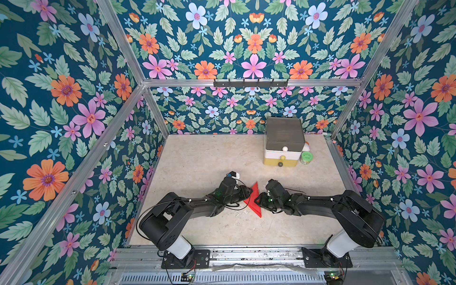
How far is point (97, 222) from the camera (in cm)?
68.7
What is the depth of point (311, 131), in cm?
124.6
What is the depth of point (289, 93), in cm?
102.4
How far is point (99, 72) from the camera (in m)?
0.69
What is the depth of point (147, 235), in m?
0.45
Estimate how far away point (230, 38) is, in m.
0.79
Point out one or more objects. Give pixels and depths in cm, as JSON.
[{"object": "green lidded jar", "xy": [306, 157], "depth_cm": 104.5}, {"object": "aluminium front rail", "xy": [128, 260], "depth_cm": 76.5}, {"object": "white orange object behind cabinet", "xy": [306, 147], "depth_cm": 110.4}, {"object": "small three-drawer cabinet", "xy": [284, 140], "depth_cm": 91.8}, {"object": "black hook rail", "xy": [258, 83], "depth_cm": 93.4}]
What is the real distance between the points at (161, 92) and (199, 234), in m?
0.80
